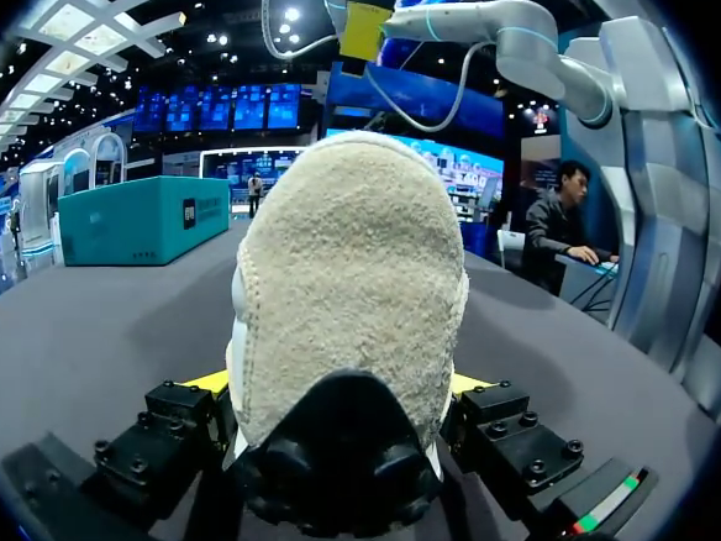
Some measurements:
Which has the larger depth value, the point at (206, 111) or the point at (435, 324)?
Answer:
Farther: the point at (206, 111)
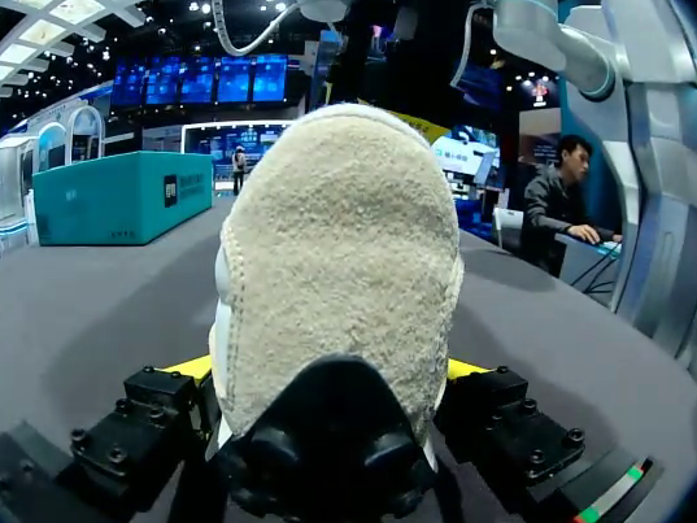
Which has the larger depth value, the point at (175, 99) or the point at (229, 412)?
Answer:
Farther: the point at (175, 99)
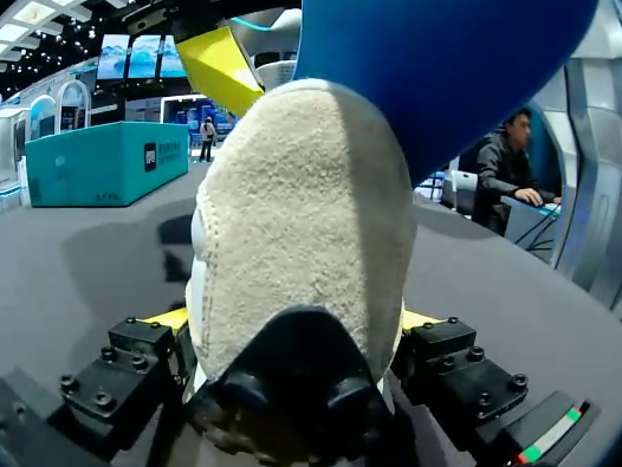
Which has the larger depth value, the point at (134, 198) or the point at (265, 215)?
Answer:
Farther: the point at (134, 198)
